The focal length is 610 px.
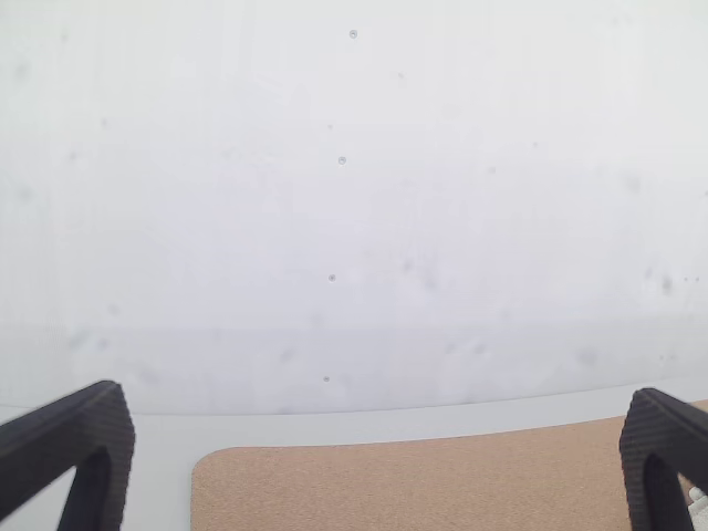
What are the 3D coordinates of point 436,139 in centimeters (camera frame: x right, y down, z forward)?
(6.6, -16.5, 72.1)

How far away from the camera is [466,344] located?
0.836 m

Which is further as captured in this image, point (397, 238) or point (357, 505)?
point (397, 238)

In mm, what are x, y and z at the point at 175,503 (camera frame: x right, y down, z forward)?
(-146, 161, 383)

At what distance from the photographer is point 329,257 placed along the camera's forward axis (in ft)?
2.458

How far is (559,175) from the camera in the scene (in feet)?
2.527

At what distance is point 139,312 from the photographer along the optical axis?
725mm

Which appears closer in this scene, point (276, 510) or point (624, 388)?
point (276, 510)

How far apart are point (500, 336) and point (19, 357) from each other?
2.271 feet

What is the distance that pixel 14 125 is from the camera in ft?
1.976

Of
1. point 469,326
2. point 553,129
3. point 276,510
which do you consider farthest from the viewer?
point 469,326

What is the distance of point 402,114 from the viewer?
0.701m

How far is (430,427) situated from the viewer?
0.506m

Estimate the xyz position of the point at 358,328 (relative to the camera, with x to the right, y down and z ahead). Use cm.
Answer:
(-2.9, 6.7, 79.3)

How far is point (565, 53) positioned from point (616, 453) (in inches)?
19.67

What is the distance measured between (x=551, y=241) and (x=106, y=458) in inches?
30.41

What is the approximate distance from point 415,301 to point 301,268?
0.156 metres

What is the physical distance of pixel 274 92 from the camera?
66.2cm

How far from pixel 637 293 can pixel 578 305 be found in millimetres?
112

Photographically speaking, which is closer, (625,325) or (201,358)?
(201,358)

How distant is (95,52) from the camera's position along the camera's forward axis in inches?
23.48

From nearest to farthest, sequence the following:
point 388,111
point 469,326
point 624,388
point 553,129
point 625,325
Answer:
point 624,388 → point 388,111 → point 553,129 → point 469,326 → point 625,325

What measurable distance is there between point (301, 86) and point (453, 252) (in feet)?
0.936
